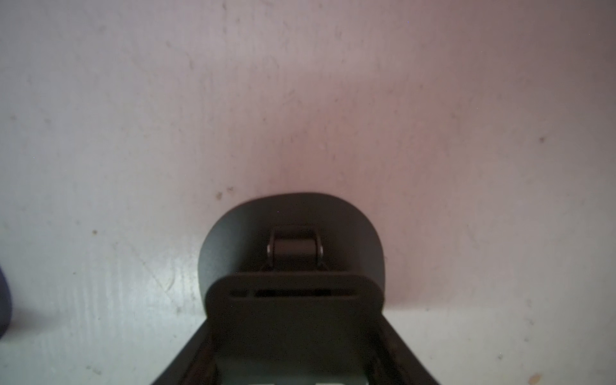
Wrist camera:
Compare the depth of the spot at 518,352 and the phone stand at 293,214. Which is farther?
the spot at 518,352
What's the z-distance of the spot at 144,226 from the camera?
It's about 92 millimeters away.
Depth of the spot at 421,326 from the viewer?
Roughly 109 millimeters from the viewpoint.
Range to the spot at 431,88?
84 millimeters.
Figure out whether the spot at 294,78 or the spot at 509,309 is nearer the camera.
The spot at 294,78, it seems.
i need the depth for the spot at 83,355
Close to 104 millimeters.
